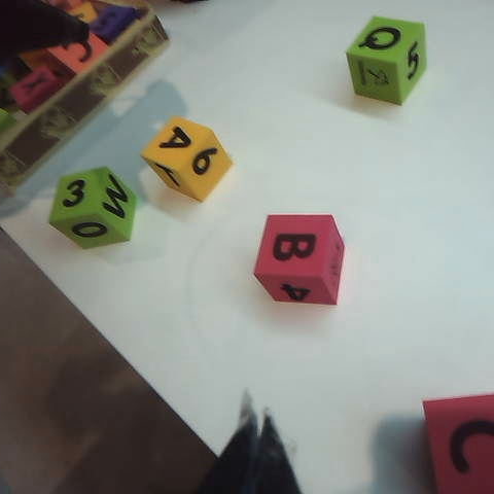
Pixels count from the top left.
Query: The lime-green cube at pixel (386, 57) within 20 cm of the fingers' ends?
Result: no
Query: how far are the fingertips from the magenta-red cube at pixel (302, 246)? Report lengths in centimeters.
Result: 23.7
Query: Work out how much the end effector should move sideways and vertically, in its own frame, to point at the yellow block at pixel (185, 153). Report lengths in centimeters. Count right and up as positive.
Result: -10.0, -6.4
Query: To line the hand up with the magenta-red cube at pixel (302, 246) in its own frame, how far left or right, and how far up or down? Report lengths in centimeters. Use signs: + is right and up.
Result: 0.4, -9.1
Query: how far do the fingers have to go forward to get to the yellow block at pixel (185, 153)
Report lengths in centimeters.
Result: 32.7
